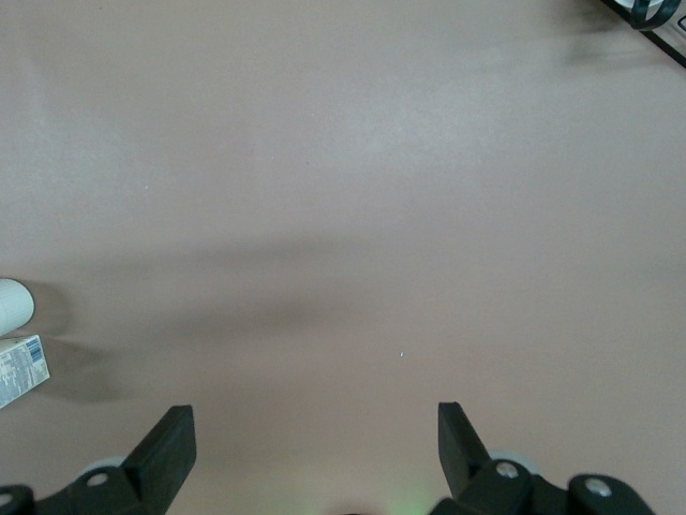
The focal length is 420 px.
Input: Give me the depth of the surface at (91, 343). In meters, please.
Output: 0.627 m
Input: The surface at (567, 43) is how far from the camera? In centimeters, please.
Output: 53.4 cm
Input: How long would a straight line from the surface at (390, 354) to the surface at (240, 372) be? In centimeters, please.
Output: 23.0 cm
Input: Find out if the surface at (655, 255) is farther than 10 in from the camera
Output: yep
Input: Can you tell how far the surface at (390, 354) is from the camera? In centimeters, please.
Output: 62.2 cm
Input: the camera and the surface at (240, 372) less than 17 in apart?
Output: nope
